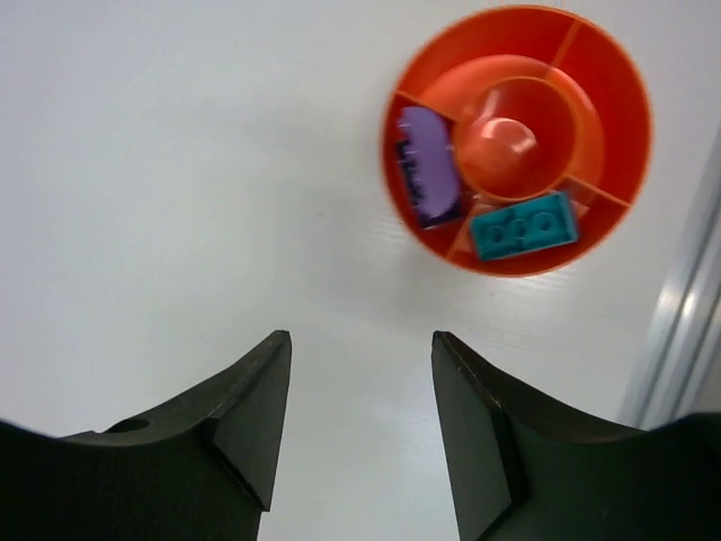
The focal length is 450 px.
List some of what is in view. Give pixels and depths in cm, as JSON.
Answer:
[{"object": "metal rail", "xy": [677, 338], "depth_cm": 34.8}, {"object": "orange bowl", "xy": [613, 68], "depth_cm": 24.2}, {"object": "teal lego", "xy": [522, 227], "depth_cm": 28.2}, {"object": "purple lego", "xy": [425, 165], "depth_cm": 24.7}]

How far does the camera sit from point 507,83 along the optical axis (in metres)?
0.22

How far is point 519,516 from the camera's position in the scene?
68 millimetres

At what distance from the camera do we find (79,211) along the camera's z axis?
40.8 cm

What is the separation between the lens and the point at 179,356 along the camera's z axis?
1.343 feet

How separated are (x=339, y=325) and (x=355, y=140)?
5.99 inches

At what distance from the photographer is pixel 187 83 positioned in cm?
37.3

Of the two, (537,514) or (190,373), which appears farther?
(190,373)

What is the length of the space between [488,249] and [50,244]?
1.326 ft

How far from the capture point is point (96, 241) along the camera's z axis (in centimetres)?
40.9

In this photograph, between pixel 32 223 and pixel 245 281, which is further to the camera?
pixel 32 223

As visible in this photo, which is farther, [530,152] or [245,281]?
[245,281]

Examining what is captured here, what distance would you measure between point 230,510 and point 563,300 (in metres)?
0.32

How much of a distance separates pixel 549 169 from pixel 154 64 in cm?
33.4

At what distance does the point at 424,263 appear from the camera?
357 millimetres

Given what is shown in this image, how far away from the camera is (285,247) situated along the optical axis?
0.38 m

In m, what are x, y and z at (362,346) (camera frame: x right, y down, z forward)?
(-0.006, 0.060, 0.376)

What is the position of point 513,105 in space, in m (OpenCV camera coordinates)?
(0.087, -0.103, 0.267)
